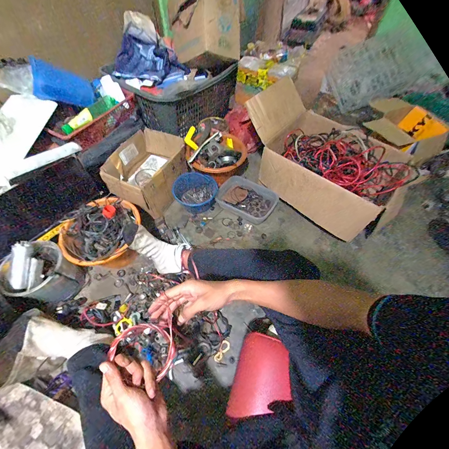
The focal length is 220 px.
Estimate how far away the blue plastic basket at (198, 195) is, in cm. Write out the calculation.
Opposite edges: (171, 190), (218, 190)
Physical size: about 20.8 cm
Apparent size = 218 - 171 = 47 px
Depth = focal length * physical size / apparent size = 220 * 20.8 / 47 = 97.4 cm
